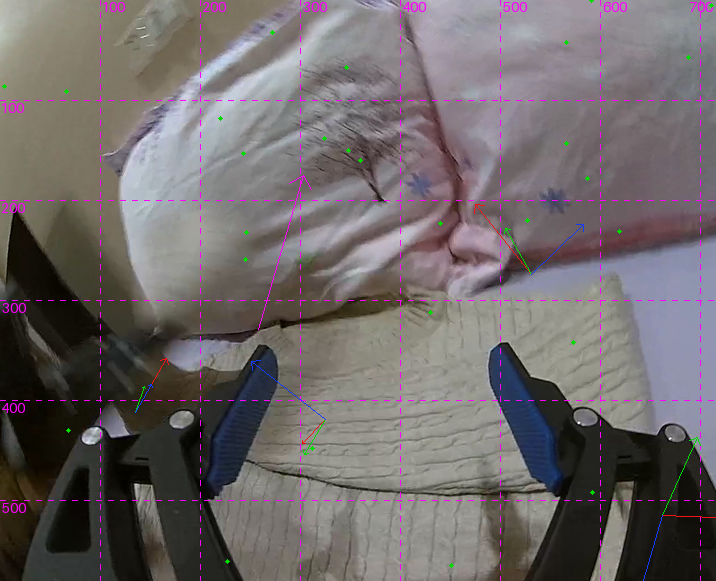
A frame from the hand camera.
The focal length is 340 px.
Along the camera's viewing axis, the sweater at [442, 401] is 9.5 inches out.
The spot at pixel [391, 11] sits 10.5 inches from the camera.
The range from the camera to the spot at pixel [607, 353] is 7.4 inches.
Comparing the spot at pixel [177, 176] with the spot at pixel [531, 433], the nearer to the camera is the spot at pixel [531, 433].
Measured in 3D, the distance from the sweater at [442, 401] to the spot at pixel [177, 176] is 15.1 inches.
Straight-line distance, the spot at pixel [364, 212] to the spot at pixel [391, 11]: 8.6 inches.
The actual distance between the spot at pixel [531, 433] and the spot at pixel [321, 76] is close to 12.9 inches.
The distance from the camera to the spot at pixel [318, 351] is 13.9 inches.
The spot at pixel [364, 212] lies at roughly 12.9 inches from the camera.
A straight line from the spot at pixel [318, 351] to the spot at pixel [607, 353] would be 10.6 inches long.
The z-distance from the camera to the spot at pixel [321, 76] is 11.1 inches.
